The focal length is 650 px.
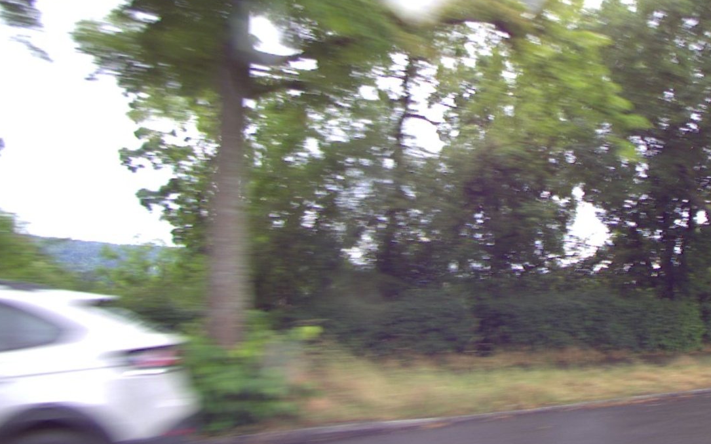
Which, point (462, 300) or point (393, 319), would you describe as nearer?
point (393, 319)

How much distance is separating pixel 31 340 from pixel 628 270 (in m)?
14.7

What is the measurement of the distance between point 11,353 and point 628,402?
6846mm

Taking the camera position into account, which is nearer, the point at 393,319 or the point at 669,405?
the point at 669,405

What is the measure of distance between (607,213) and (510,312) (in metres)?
3.43

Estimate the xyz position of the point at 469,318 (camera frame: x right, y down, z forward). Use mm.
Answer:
(2212, 1804, 12301)

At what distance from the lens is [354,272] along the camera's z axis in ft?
41.7

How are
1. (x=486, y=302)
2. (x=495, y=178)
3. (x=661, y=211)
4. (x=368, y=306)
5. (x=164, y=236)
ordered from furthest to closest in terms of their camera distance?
(x=164, y=236)
(x=661, y=211)
(x=495, y=178)
(x=486, y=302)
(x=368, y=306)

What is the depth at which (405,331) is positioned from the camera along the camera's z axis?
1174 centimetres

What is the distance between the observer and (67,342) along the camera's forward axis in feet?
13.8

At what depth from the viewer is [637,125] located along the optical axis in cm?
873

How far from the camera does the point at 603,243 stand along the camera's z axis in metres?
14.7

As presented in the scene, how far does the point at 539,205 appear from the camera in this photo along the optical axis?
42.2 ft

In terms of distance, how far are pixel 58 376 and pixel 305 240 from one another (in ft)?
24.4

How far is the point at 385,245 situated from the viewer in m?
13.9

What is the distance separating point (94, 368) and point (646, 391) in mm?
6927

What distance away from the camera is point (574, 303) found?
13.3 metres

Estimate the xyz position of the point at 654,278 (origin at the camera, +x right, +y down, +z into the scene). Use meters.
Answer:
(7.77, 1.37, 15.80)

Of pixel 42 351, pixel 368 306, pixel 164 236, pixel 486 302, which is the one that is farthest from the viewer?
pixel 164 236

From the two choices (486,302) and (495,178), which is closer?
(486,302)

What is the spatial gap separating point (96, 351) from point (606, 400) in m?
6.15

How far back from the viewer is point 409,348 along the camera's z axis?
11768 mm

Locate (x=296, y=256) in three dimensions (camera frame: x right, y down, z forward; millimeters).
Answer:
(-963, 567, 11224)
